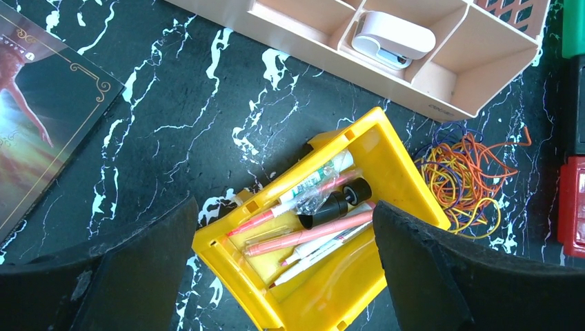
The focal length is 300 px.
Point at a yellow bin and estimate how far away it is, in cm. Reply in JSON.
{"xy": [358, 276], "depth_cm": 24.8}
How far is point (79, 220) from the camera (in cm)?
24.3
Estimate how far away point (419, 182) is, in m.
0.236
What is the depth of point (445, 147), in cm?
29.3
